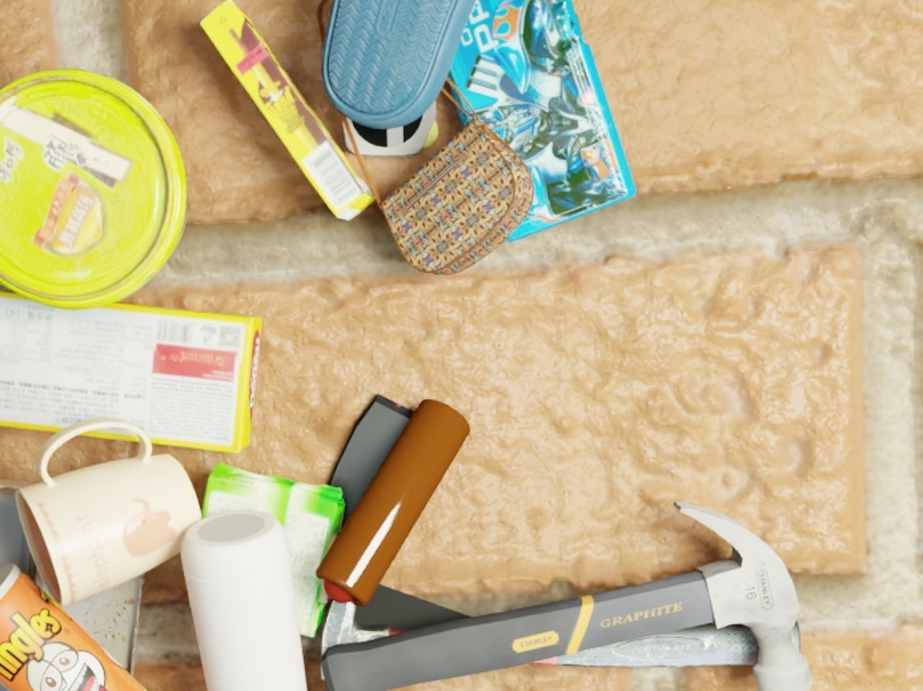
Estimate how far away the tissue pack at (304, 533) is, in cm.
84.1
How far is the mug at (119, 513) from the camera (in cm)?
80.0
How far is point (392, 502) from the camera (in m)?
0.792
